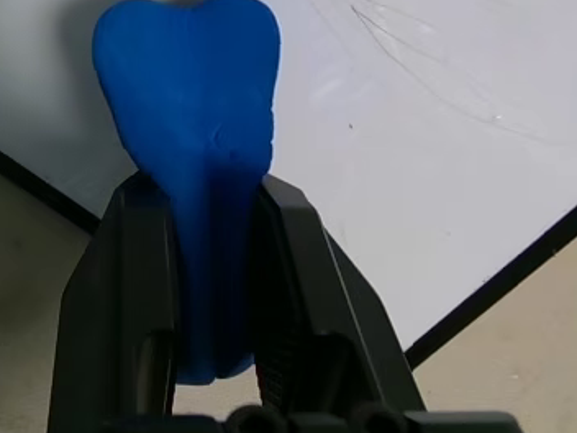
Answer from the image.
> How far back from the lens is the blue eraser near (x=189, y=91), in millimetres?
The depth is 111 millimetres.
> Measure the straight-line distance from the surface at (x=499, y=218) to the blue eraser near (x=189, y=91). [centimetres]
Estimated: 8.3 centimetres.
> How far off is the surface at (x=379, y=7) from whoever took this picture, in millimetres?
That's 131 millimetres.
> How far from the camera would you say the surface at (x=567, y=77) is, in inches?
It's roughly 5.6 inches from the lens.
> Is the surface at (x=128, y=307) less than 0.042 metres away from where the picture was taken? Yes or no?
No
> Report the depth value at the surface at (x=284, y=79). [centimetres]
That's 13.6 centimetres.
